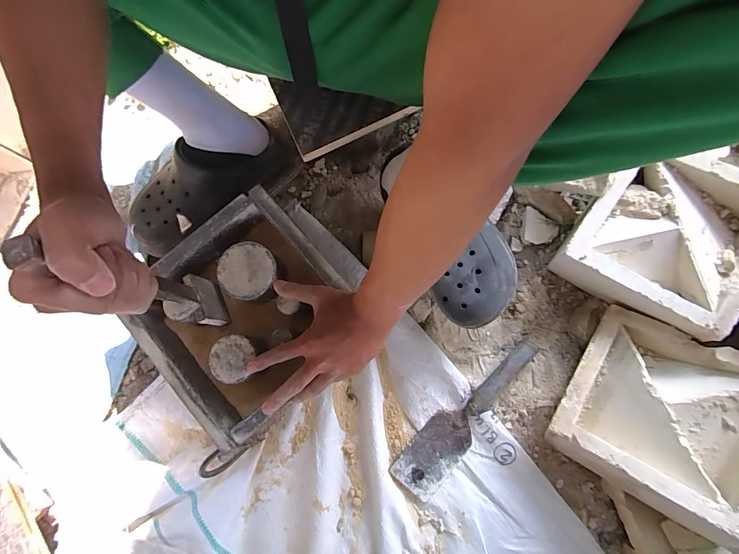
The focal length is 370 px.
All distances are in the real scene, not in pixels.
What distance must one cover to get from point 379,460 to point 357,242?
321 millimetres

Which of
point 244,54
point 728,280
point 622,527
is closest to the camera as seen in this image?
point 244,54

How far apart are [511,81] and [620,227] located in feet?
1.462

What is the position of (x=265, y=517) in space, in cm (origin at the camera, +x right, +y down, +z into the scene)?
(-14.5, 33.6, 51.3)

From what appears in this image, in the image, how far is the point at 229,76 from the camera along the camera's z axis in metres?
0.658

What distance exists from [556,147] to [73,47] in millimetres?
352

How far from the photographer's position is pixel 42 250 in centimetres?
21.5

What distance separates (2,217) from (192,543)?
570 mm

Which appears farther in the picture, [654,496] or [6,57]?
[654,496]

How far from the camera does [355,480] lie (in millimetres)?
521

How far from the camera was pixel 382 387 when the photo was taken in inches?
21.58

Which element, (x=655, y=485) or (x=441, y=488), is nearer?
(x=655, y=485)

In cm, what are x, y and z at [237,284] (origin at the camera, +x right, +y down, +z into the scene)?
(-16.6, 1.0, 46.0)

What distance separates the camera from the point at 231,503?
1.672 feet

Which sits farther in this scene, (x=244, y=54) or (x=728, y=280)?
(x=728, y=280)

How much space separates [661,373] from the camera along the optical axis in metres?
0.482

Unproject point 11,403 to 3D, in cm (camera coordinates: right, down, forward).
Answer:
(-51.4, 18.3, 52.7)

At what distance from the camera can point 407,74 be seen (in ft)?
1.078

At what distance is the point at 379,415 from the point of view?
0.534m

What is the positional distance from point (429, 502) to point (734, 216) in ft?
1.856

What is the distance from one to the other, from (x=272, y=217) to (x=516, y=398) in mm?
422

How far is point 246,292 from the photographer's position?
0.459 metres

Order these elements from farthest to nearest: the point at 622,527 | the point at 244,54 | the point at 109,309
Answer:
the point at 622,527
the point at 244,54
the point at 109,309
